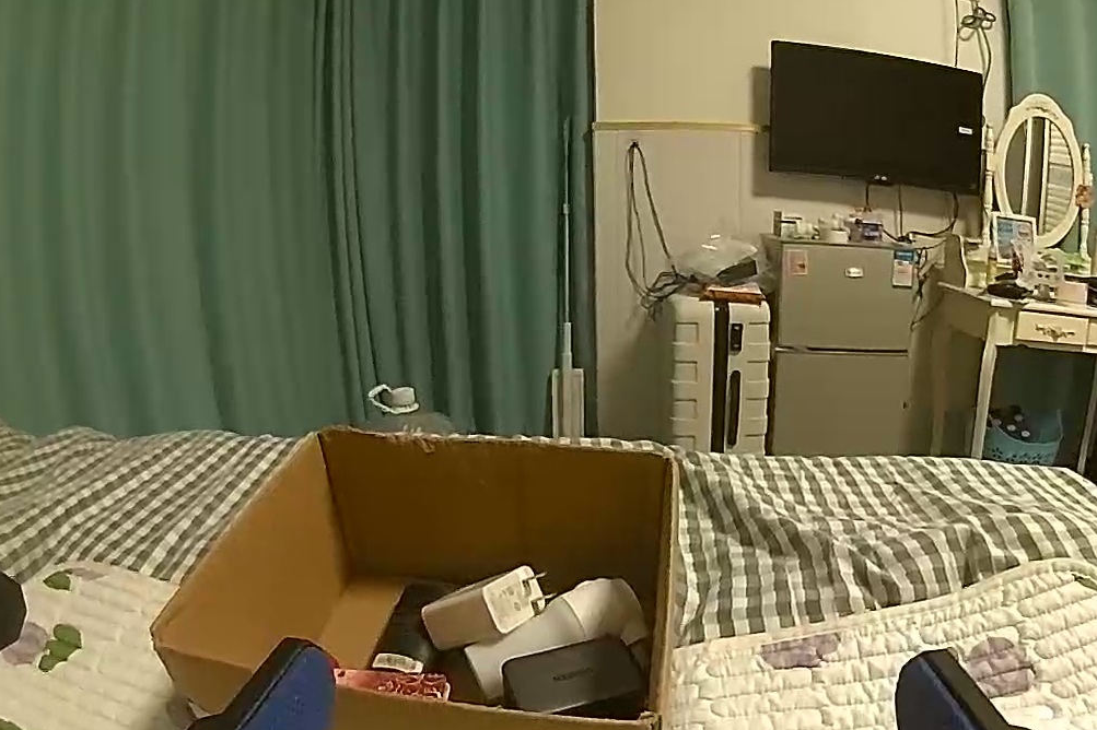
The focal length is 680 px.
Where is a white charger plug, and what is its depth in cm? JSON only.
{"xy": [480, 604], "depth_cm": 34.3}
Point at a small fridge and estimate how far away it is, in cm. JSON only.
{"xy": [839, 348], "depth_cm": 180.4}
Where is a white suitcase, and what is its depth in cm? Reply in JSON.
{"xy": [719, 375], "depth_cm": 181.5}
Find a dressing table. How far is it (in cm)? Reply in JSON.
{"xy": [1058, 331], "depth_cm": 163.3}
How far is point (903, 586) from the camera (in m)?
0.386
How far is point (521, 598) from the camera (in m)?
0.365
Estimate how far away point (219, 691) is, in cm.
23.3
